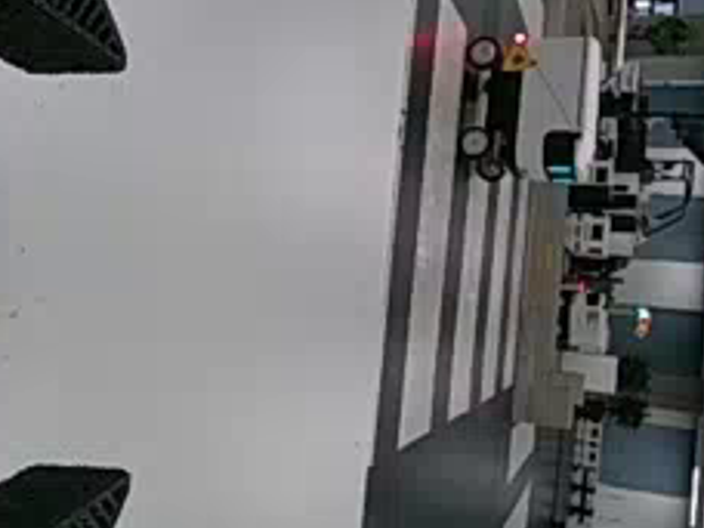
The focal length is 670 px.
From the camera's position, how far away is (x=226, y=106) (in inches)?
14.28

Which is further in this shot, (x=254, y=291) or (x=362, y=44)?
(x=362, y=44)

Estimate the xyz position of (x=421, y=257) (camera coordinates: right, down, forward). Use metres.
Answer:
(0.341, -0.030, 3.259)

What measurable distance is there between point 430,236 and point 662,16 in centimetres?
1202.3

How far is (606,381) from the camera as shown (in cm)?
1028.0

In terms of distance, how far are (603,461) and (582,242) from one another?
19.243 ft

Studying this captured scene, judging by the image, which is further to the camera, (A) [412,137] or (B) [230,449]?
(A) [412,137]

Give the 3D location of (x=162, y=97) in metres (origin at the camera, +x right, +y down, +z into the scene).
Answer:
(-0.088, -0.078, 0.315)

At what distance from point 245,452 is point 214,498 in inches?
1.38

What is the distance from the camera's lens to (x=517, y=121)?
3.651 metres

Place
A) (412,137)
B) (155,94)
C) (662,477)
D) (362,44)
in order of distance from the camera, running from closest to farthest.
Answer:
(155,94)
(362,44)
(412,137)
(662,477)

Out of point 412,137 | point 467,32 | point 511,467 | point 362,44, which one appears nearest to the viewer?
point 362,44

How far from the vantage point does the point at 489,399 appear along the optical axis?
5.166 meters

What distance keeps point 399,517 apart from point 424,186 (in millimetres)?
1611

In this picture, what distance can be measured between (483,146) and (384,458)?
1.771 meters

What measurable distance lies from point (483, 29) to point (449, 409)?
232.8cm

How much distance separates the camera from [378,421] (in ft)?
9.397

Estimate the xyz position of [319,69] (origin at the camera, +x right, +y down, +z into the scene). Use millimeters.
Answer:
(-22, -133, 458)

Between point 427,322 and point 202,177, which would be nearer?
point 202,177

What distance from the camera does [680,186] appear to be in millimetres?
12350

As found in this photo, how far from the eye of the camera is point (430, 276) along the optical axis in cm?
343.7

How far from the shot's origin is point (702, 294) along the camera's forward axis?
1220.3 cm

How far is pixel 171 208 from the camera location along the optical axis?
327 mm
